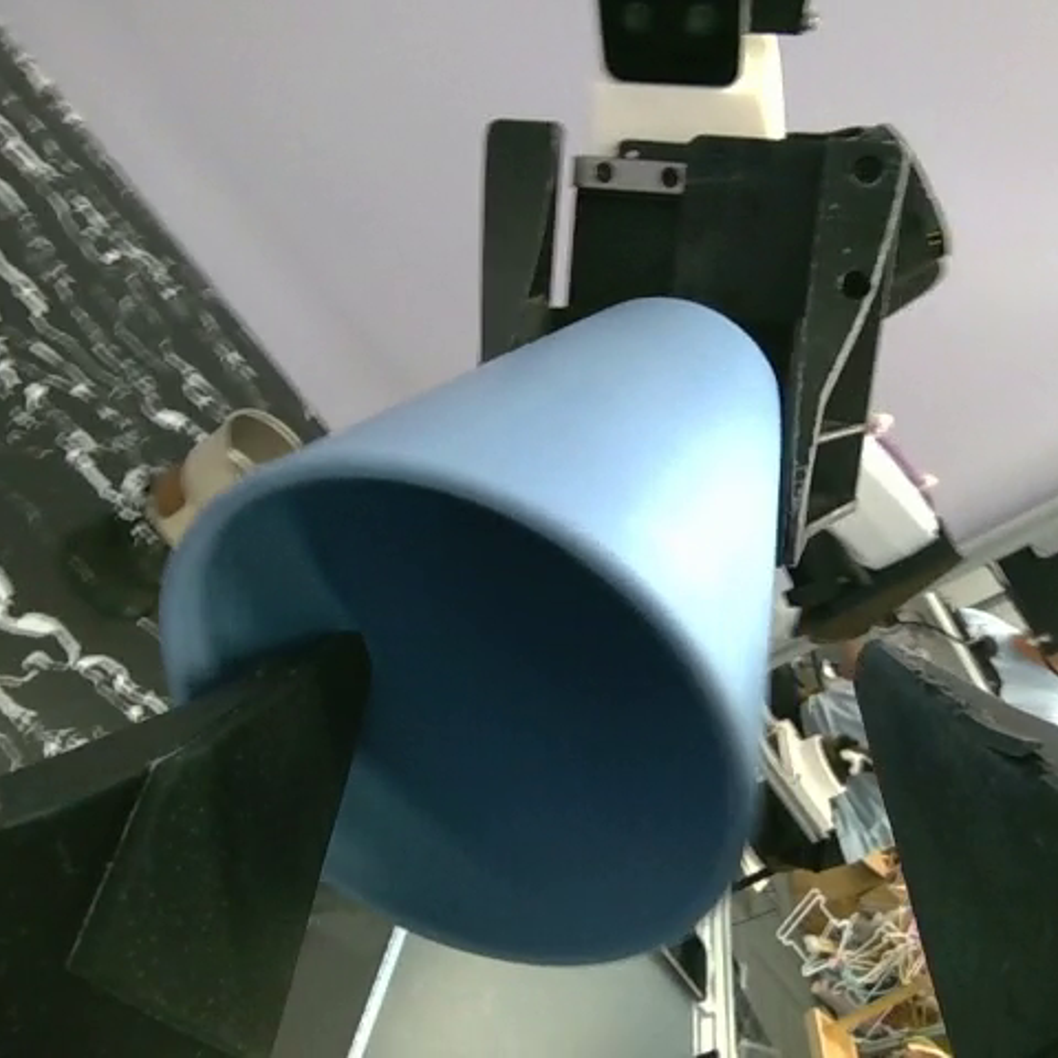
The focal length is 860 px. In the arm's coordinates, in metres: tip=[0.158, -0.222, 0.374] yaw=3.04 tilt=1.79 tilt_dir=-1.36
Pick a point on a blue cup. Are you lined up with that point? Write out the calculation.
Blue cup: at (516, 571)
Where the gripper would land, going straight down: (475, 725)
Offset right in the image ≈ -0.008 m (measured parallel to the ground, though from here the point appears right of the landing spot)
Offset up in the image ≈ 0.035 m
Image right, in the arm's axes = (cos(yaw), sin(yaw)) = (cos(3.04), sin(3.04)) = (-0.995, 0.101)
Image up, in the arm's axes = (-sin(yaw), cos(yaw)) = (-0.101, -0.995)
Move = offset right × image right + offset up × image up = -0.008 × (-0.995, 0.101) + 0.035 × (-0.101, -0.995) = (0.004, -0.036) m
Goal = tip + move = (0.158, -0.222) + (0.004, -0.036) = (0.162, -0.258) m
Length of the move = √(0.004² + (-0.036)²) = 0.036 m
Lined up (within 0.02 m)? 0.036 ≥ 0.02, so no
